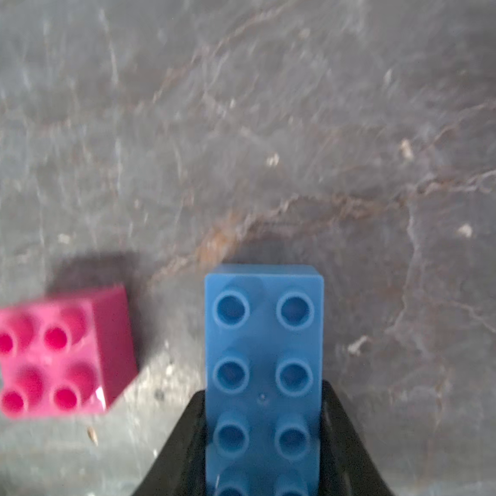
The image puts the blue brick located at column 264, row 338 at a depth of 7.7 centimeters.
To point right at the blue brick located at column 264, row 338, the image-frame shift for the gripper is up.
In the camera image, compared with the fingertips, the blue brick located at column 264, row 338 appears higher.
